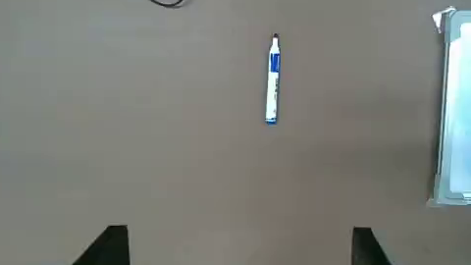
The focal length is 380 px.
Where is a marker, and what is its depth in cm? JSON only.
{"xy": [275, 52], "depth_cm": 57.6}
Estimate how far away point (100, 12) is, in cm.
58.2
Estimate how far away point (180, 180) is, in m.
0.611
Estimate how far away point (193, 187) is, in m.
0.612
